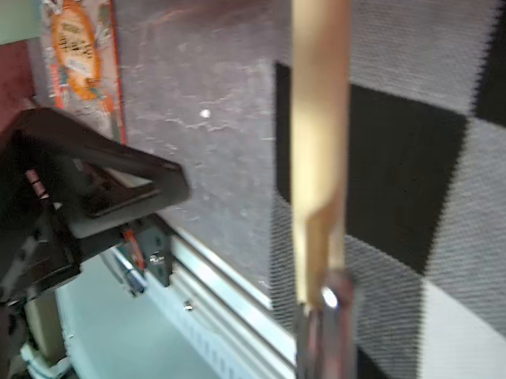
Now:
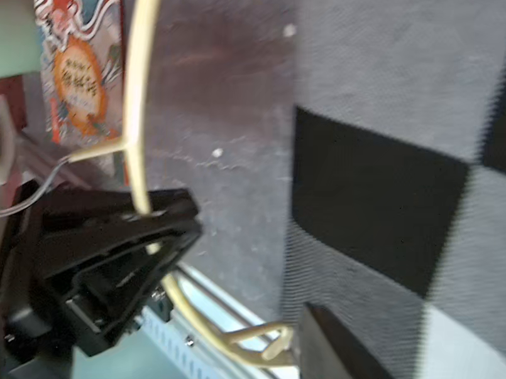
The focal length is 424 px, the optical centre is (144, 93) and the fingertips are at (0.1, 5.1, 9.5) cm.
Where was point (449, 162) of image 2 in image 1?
[442, 116]
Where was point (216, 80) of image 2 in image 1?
[200, 35]
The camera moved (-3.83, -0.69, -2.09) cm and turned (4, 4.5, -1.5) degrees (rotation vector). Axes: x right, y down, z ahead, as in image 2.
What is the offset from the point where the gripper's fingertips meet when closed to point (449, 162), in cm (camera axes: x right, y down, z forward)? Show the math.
Match in image 1: (442, 116)
Lens distortion: small
Without the rotation = (442, 116) rotated by (-4, -4.5, 1.5) degrees = (395, 151)
Disparity in x = 395 - 449 = -54 px
Pixels from centre = 395 - 144 = 251 px
Depth = (focal length * move right - pixels from centre * move ahead) / disparity = (424 * (-3.83) - 251 * (-2.09)) / (-54) = (-1623.92 - (-524.59)) / (-54) = -1099.33 / (-54) = 20.4 cm
Right of the camera ≈ 14.8 cm
Down from the camera ≈ 3.2 cm
Offset = (right, down, depth) - fingertips = (14.8, 3.2, 20.4) - (0.1, 5.1, 9.5) = (14.7, -1.9, 10.9) cm
Would the fingertips close on that exact spot? no
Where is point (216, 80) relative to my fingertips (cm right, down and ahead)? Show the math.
Match in image 1: (200, 35)
Lens distortion: small
Without the rotation = (200, 35) rotated by (-4, -4.5, 1.5) degrees = (167, 66)
Disparity in x = 167 - 216 = -49 px
Pixels from centre = 167 - 144 = 23 px
Depth = (focal length * move right - pixels from centre * move ahead) / disparity = (424 * (-3.83) - 23 * (-2.09)) / (-49) = (-1623.92 - (-48.07)) / (-49) = -1575.85 / (-49) = 32.2 cm
Right of the camera = (x - centre x) * depth / focal length = (216 - 144) * 32.2 / 424 = 5.5 cm
Down from the camera = (y - centre y) * depth / focal length = (80 - 93) * 32.2 / 424 = -1.0 cm
Offset = (right, down, depth) - fingertips = (5.5, -1.0, 32.2) - (0.1, 5.1, 9.5) = (5.4, -6.1, 22.7) cm
Would the fingertips close on that exact spot? no
